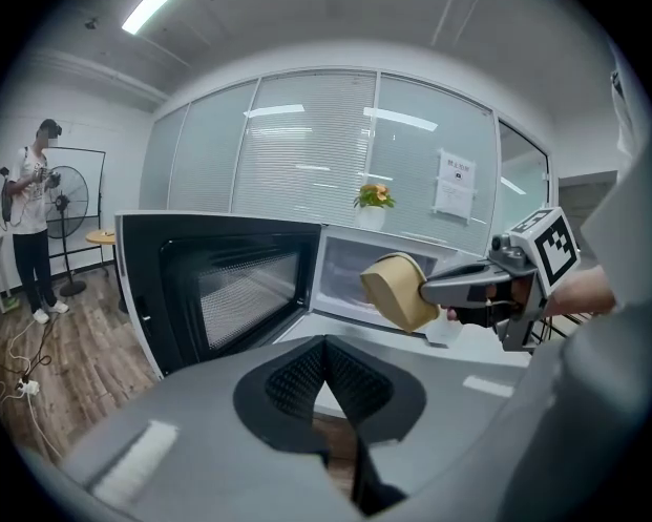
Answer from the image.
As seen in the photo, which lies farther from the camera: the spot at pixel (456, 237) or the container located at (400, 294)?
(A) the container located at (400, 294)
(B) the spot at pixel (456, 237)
(B)
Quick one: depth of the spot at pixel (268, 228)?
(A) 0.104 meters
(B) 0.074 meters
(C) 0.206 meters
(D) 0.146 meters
(C)
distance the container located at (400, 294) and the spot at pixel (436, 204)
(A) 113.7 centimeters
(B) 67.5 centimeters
(A)
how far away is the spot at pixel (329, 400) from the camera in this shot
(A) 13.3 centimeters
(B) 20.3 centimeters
(B)
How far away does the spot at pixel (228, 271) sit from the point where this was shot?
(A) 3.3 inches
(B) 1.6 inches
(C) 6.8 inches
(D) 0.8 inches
(C)
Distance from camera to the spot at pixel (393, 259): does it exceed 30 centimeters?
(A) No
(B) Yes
(A)
